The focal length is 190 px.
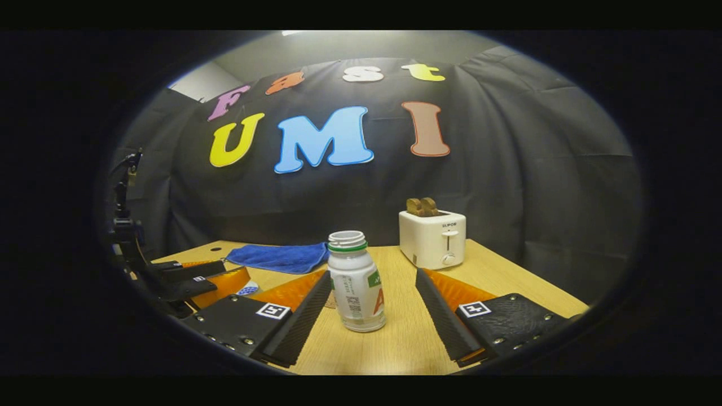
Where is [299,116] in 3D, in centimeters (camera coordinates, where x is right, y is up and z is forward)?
(-22.2, 46.6, 59.8)

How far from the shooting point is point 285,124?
0.61 m

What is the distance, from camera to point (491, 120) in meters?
0.47

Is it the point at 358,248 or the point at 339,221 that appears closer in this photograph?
the point at 358,248

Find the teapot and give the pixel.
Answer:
(248,290)

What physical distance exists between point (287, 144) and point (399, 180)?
1.445 feet

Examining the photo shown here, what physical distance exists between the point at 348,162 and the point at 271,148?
0.33 meters

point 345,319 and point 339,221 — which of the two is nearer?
point 345,319

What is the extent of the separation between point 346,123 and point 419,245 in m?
0.52

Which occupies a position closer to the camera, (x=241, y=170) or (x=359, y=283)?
(x=359, y=283)

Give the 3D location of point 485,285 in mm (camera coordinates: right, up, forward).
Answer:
(259, -146, 283)

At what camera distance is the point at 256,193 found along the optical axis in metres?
0.68

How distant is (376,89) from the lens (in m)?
0.54

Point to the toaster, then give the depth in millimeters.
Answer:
(432, 239), 368 millimeters

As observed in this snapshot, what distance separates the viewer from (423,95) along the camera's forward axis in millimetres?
510

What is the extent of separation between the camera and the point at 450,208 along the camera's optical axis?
584 mm

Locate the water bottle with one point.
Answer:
(356, 287)

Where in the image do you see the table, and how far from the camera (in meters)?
(496,276), 0.301 meters

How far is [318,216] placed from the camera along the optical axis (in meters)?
0.66

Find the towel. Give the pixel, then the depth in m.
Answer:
(279, 256), 0.526 m

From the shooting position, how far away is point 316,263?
19.71 inches

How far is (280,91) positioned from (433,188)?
2.690ft
